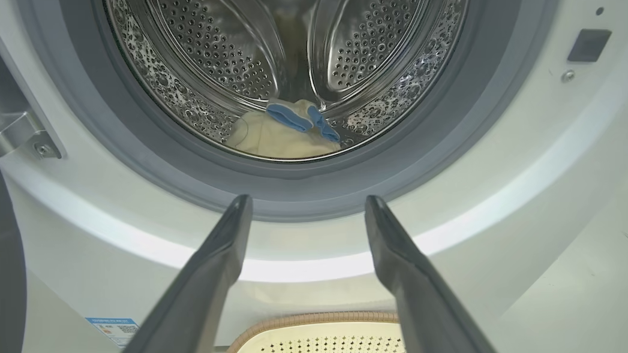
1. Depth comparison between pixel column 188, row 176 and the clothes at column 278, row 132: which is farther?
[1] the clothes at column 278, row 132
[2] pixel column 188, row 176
[1] the clothes at column 278, row 132
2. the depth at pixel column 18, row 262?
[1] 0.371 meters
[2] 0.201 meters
[2] 0.201 meters
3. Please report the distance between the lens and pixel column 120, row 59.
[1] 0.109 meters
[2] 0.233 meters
[2] 0.233 meters
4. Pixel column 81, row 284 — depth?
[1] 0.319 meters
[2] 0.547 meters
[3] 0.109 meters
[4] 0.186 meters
[1] 0.319 meters
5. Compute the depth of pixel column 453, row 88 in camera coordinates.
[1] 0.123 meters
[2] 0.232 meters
[2] 0.232 meters
